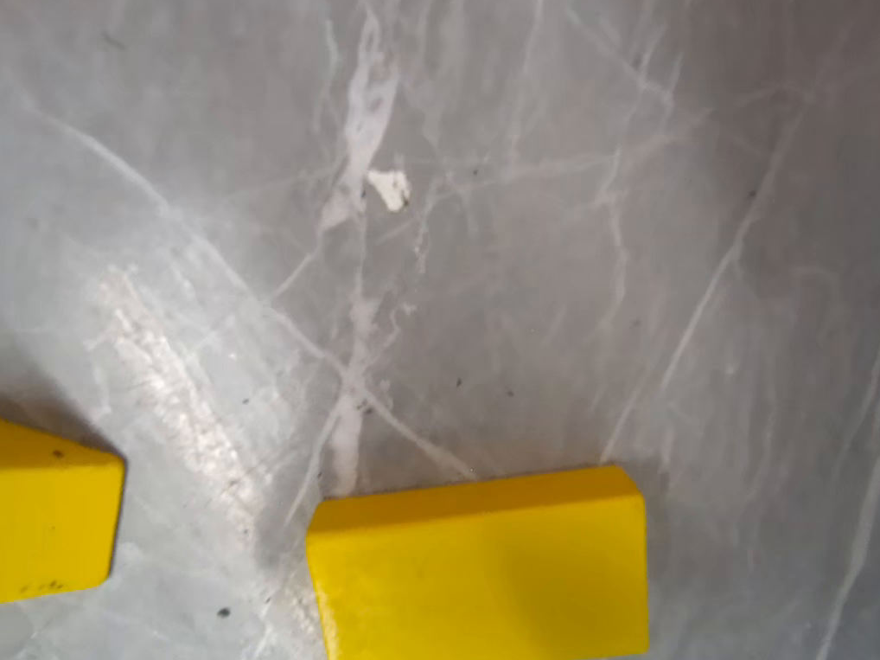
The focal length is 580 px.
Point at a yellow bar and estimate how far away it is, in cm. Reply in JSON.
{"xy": [477, 574], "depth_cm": 10.6}
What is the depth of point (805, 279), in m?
0.10
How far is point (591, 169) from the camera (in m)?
0.10
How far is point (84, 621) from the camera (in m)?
0.13
